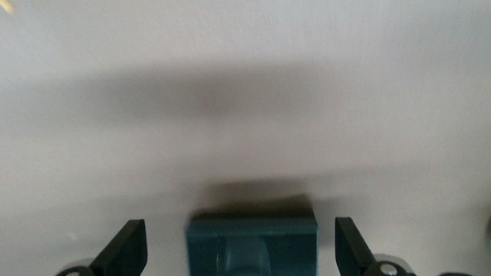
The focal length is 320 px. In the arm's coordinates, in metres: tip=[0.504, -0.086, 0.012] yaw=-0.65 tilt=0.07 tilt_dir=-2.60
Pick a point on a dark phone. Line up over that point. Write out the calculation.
Dark phone: at (252, 264)
Where the gripper would land: (240, 224)
Offset right in the picture ≈ 0.006 m
Offset up in the picture ≈ -0.016 m
Picture right, in the arm's axes = (cos(yaw), sin(yaw)) = (cos(-0.65), sin(-0.65)) = (0.796, -0.605)
Picture up, in the arm's axes = (-sin(yaw), cos(yaw)) = (0.605, 0.796)
Move = offset right * picture right + offset up * picture up = 0.006 * (0.796, -0.605) + (-0.016) * (0.605, 0.796) = (-0.005, -0.016) m
Goal = tip + move = (0.504, -0.086) + (-0.005, -0.016) = (0.499, -0.102) m
Length of the move = sqrt((-0.005)^2 + (-0.016)^2) = 0.017 m
Lined up before moving (within 0.02 m)? 0.017 < 0.02, so yes
